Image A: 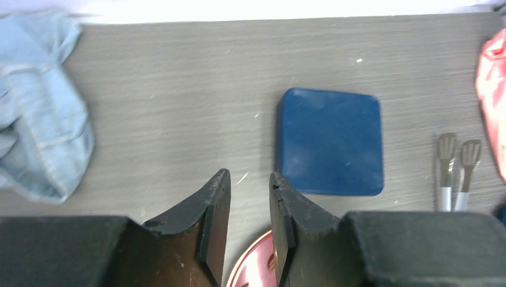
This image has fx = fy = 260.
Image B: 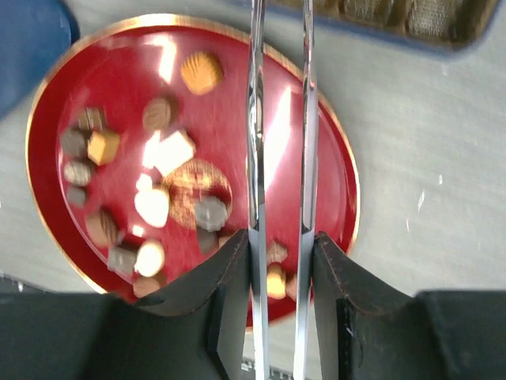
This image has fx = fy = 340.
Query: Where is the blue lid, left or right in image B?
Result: Left
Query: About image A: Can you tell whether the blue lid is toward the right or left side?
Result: Right
